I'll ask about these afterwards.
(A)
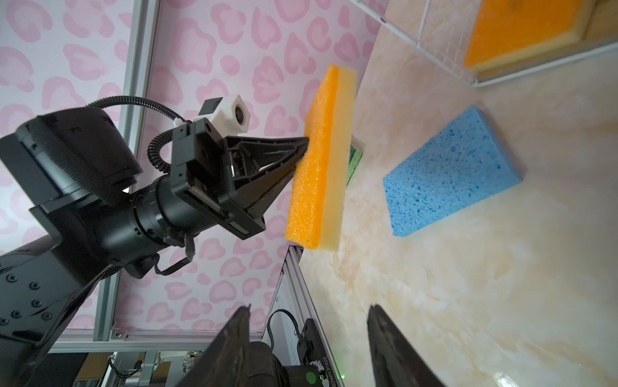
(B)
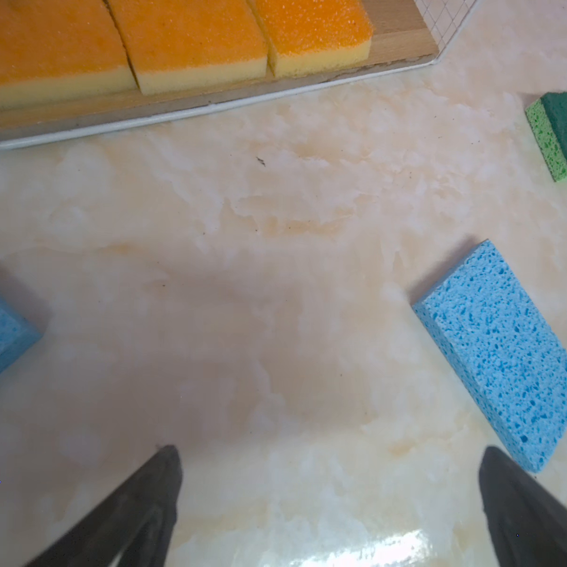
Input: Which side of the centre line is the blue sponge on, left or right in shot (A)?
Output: right
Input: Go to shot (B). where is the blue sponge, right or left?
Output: right
